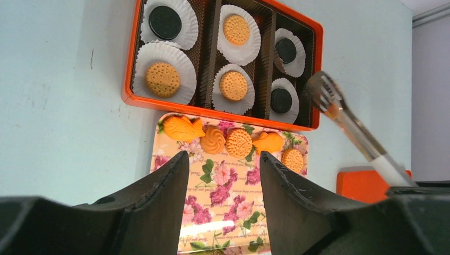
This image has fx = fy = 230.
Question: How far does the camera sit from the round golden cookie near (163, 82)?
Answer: around 31.6 centimeters

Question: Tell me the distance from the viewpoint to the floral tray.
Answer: around 36.5 centimeters

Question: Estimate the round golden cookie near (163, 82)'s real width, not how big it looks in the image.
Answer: around 4.8 centimeters

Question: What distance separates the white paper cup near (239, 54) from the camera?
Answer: around 38.6 centimeters

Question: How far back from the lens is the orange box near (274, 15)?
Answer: around 38.0 centimeters

